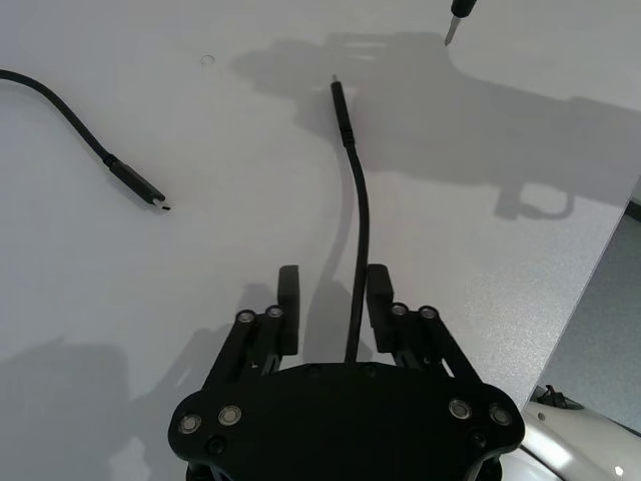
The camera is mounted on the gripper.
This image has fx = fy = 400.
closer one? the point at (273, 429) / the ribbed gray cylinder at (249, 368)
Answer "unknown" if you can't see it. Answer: unknown
